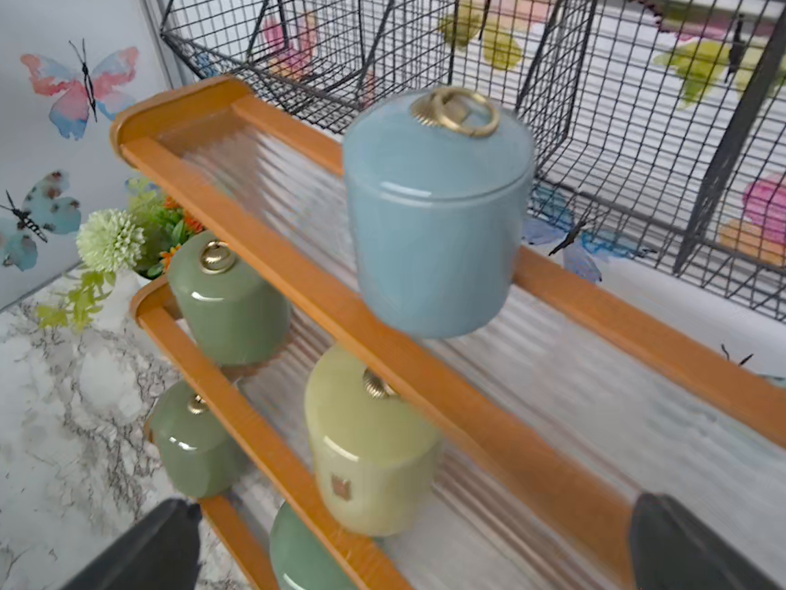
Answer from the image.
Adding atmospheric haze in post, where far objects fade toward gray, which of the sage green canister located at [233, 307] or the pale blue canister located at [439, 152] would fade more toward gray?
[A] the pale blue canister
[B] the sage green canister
[B] the sage green canister
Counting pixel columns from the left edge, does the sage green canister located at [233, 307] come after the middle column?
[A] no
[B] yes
[A] no
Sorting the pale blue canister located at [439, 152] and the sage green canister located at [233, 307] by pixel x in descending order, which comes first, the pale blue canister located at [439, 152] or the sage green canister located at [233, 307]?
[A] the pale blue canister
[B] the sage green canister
[A] the pale blue canister
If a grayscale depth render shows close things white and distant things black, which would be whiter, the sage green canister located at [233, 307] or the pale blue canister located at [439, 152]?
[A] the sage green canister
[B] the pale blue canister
[B] the pale blue canister
